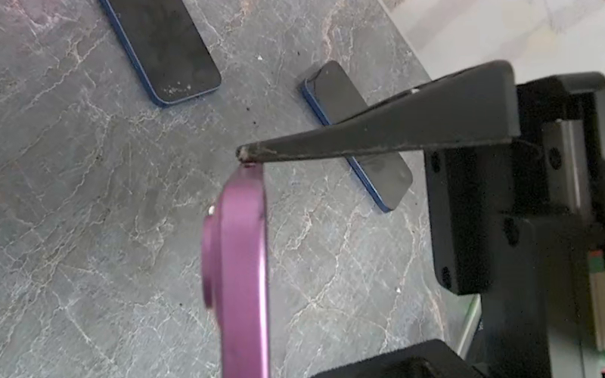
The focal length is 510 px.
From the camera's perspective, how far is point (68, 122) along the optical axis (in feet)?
1.015

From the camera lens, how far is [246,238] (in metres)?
0.075

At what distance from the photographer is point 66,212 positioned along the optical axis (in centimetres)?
29.0

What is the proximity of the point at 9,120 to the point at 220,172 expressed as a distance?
0.152m

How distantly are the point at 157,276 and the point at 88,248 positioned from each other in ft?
0.154

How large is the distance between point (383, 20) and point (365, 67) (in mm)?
113

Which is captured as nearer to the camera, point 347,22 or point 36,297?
point 36,297

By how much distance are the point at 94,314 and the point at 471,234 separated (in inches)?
8.16

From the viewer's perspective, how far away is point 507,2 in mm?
690

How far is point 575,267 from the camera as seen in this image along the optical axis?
5.58 inches

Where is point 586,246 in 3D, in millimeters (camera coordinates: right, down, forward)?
(73, 13, 142)

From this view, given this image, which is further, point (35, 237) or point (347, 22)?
point (347, 22)

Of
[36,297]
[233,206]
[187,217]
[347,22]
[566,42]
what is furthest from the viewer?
[566,42]

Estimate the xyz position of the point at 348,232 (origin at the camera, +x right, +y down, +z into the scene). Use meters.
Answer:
(0.038, 0.033, 0.458)

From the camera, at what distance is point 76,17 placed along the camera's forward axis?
0.341m

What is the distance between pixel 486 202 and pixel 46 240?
0.755 feet

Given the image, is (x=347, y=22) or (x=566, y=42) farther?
(x=566, y=42)

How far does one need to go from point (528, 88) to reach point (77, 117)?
0.269m

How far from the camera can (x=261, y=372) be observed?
0.077 meters

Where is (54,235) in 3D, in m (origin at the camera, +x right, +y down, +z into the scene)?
(-0.143, 0.024, 0.282)

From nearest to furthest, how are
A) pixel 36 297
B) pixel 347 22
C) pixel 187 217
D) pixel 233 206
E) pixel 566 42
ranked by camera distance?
pixel 233 206 → pixel 36 297 → pixel 187 217 → pixel 347 22 → pixel 566 42

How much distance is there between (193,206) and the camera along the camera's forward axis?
0.356 m

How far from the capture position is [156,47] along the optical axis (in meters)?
0.373
